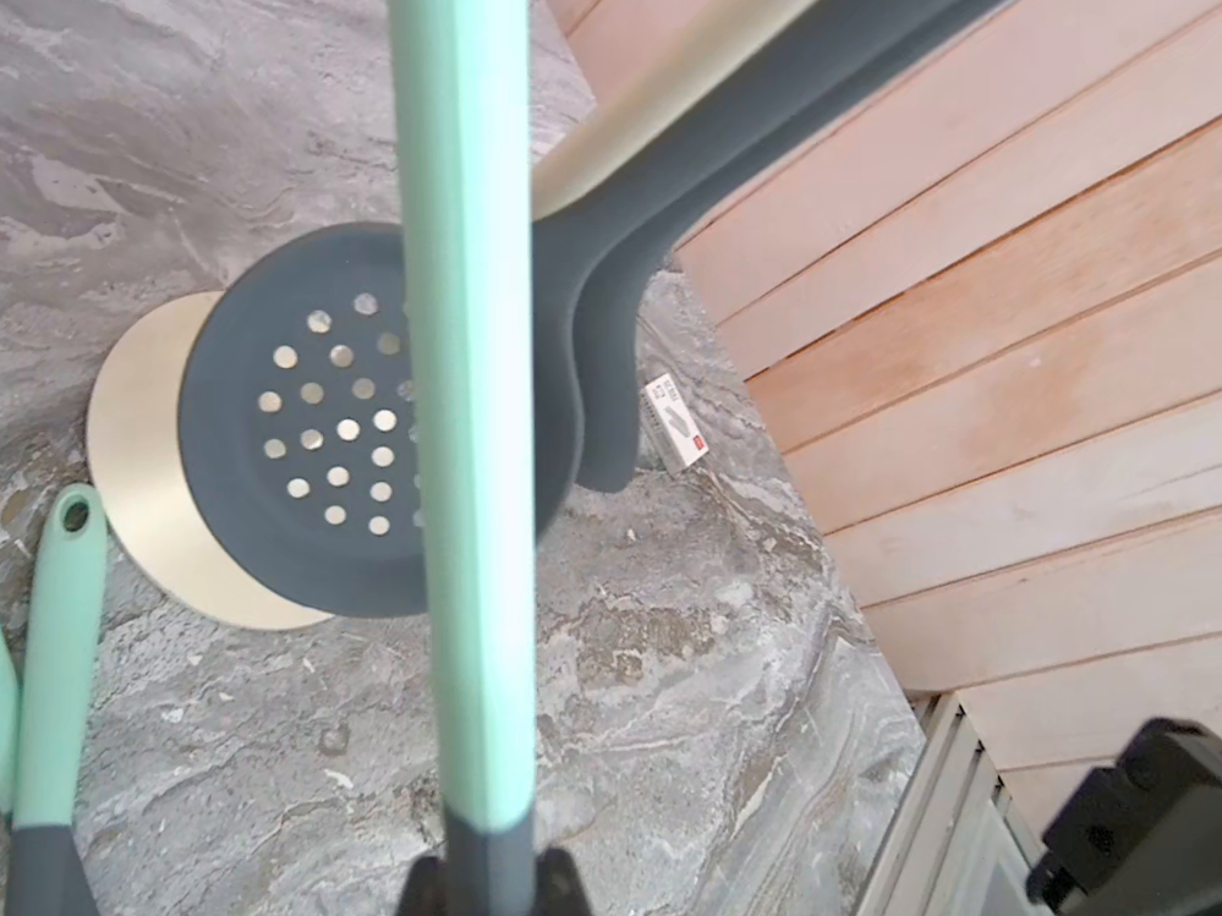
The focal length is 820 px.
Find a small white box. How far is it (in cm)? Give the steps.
Location: (678, 435)
Edges: (648, 382), (691, 462)
Size in pixels = sqrt((691 - 648)^2 + (462 - 382)^2) = 91 px
True size: about 5.4 cm
Depth = focal length * true size / size in pixels = 820 * 5.4 / 91 = 48.7 cm
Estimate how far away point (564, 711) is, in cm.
39.7
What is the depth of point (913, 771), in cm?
57.1
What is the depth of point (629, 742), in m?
0.417
